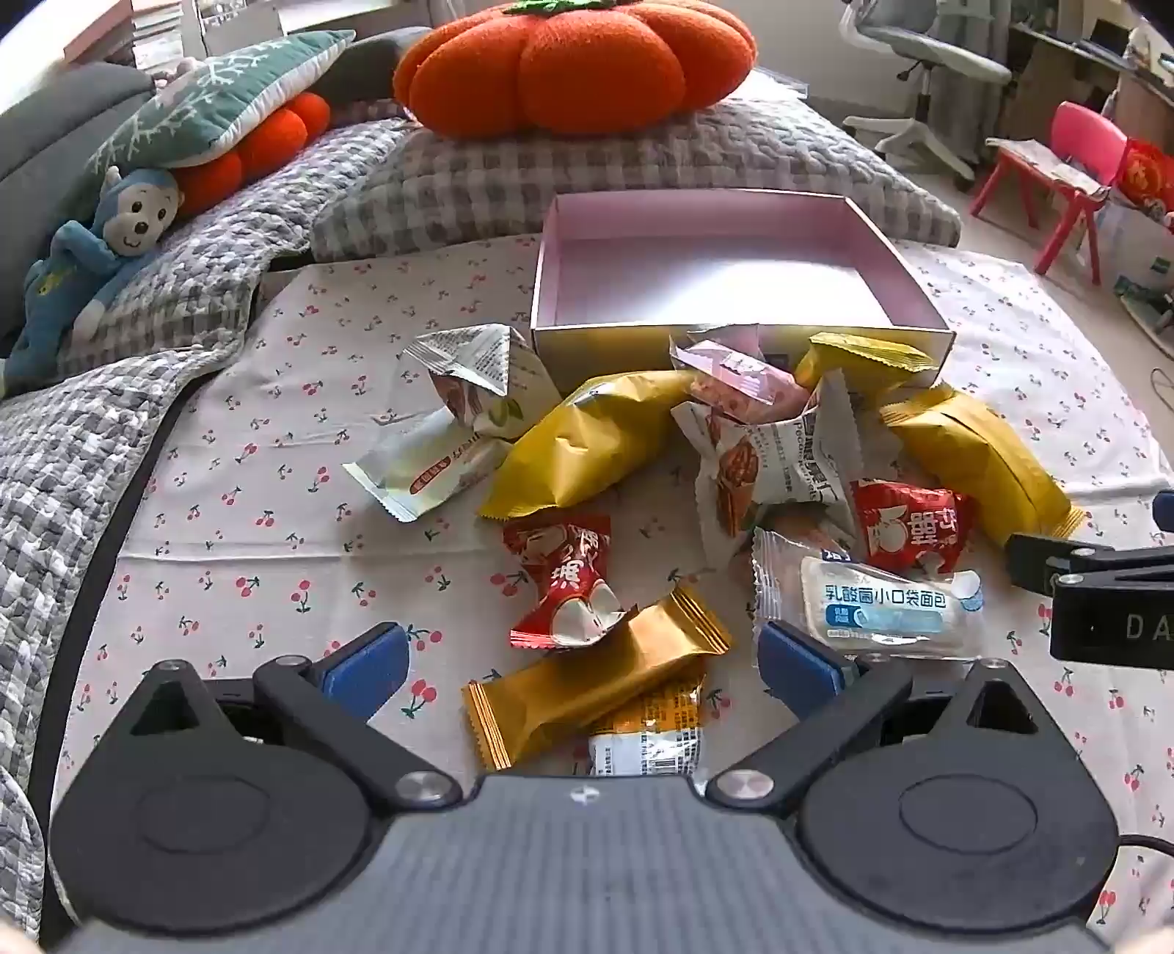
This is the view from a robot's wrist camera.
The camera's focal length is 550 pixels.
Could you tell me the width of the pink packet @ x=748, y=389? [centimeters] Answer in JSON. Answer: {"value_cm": 2.6}
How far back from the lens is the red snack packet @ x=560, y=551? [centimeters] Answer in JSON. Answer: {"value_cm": 22.5}
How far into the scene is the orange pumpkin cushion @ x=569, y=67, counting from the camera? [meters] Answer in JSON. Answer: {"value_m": 0.336}
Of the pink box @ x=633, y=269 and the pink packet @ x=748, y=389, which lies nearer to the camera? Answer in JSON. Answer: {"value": "pink packet"}
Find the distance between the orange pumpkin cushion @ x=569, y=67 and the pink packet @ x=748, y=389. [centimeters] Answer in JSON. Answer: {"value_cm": 33.8}
